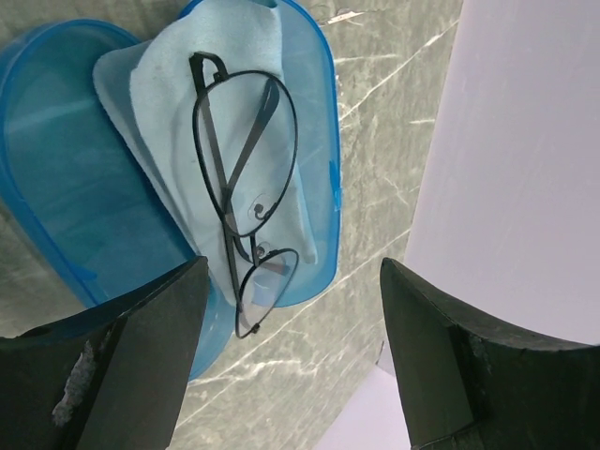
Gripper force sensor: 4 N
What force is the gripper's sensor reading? The gripper's force sensor reads 4 N.
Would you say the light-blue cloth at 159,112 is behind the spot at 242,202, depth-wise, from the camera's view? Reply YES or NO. NO
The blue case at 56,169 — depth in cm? 11.4
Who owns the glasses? The photo can't show who owns the glasses.
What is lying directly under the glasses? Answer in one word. Cloth
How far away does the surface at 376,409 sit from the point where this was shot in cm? 65.6
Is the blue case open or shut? The blue case is open.
